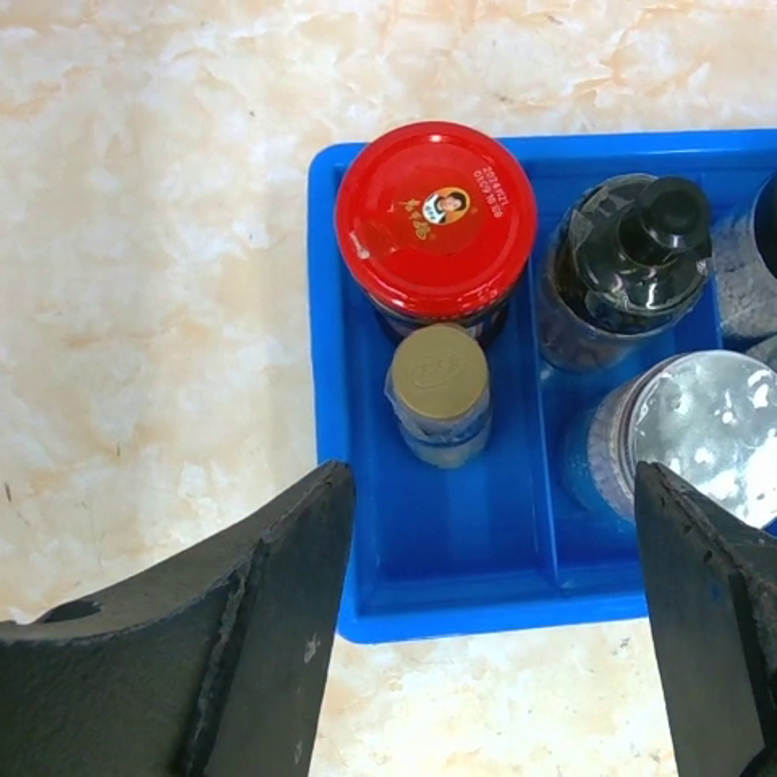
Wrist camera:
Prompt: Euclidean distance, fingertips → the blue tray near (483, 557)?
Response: 214 mm

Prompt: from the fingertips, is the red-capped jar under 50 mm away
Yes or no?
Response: no

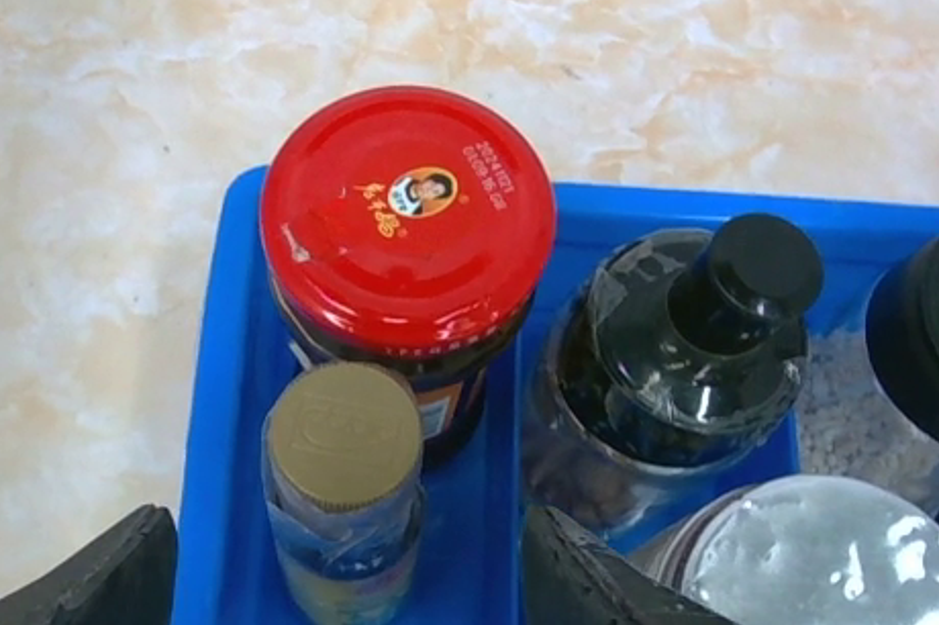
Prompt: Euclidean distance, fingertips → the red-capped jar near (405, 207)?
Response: 80 mm

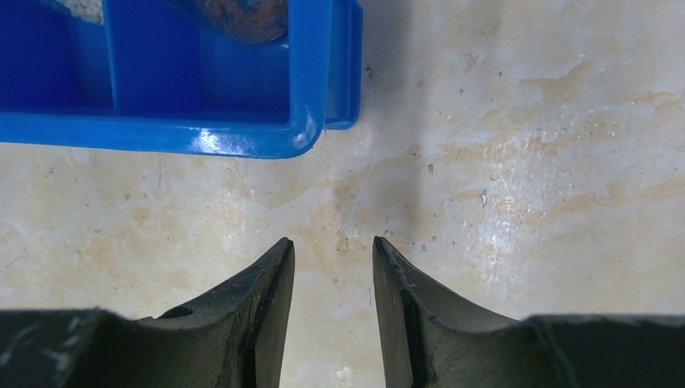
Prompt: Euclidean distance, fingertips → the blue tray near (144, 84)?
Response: 104 mm

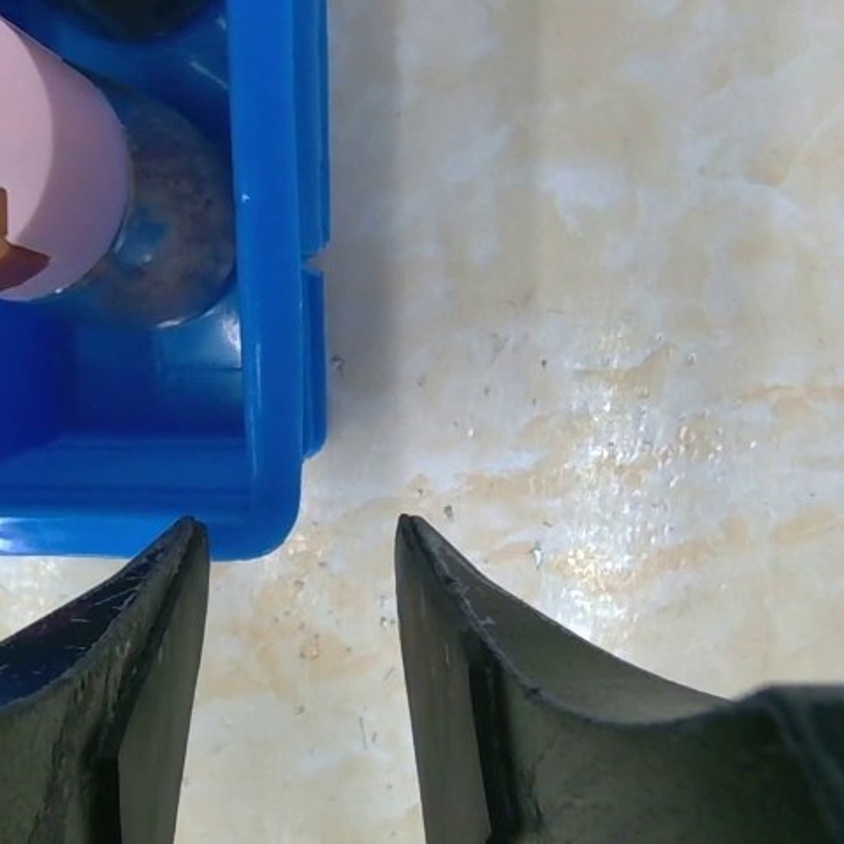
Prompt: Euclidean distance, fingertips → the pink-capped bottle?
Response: 81 mm

